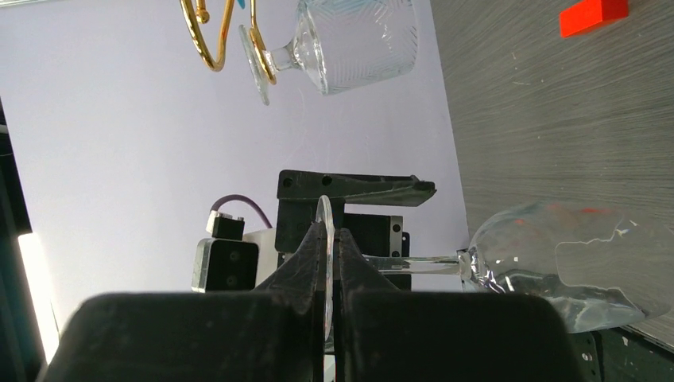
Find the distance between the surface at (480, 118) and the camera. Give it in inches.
23.5
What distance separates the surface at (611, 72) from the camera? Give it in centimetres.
33.2
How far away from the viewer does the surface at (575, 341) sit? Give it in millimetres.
441
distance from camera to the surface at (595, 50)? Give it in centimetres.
34.4
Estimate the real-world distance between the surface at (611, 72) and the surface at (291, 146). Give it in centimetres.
58.4
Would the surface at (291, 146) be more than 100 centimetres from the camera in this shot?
no
